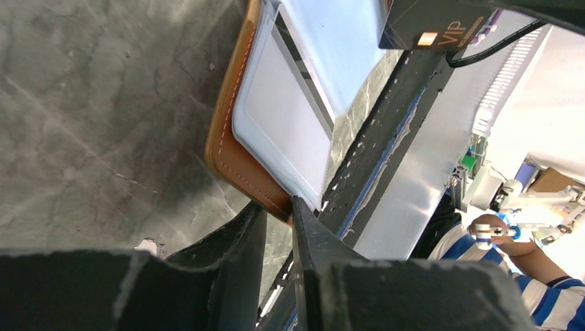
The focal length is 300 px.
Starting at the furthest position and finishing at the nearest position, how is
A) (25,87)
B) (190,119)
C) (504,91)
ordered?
1. (504,91)
2. (190,119)
3. (25,87)

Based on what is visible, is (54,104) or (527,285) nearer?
(54,104)

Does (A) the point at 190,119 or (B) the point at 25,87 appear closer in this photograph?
(B) the point at 25,87

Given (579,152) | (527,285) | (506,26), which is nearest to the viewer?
(506,26)

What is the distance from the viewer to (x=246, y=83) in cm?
10.2

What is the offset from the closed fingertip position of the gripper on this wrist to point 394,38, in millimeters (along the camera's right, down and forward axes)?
(69, -96, 32)

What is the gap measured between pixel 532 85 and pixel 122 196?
162.2 centimetres

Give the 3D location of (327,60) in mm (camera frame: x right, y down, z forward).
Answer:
(19, -56, 157)

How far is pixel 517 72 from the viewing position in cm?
57.4

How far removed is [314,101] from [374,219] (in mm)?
250

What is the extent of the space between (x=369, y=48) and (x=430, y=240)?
985mm

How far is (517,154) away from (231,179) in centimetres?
238.6

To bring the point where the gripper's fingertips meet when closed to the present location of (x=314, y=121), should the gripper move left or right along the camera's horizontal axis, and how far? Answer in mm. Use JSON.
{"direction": "right", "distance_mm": 18}

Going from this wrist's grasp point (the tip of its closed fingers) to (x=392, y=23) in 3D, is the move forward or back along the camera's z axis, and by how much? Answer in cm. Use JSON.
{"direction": "forward", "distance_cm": 2.2}

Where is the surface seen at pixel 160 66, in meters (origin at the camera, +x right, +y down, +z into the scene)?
(-0.048, -0.037, 0.108)

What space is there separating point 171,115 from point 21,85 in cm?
4.6

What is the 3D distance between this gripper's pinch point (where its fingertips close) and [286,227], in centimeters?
8.0

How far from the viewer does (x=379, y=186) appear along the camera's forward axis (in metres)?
0.325

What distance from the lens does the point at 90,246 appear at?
0.381 feet

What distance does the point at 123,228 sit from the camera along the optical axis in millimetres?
124

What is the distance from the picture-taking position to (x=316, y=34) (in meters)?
0.143

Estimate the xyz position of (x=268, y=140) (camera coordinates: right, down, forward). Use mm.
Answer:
(-9, -11, 118)

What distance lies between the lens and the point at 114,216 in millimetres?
118

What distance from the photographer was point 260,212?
12.5 cm

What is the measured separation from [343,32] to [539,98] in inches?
63.30

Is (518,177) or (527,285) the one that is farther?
(518,177)

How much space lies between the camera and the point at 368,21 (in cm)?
17.0
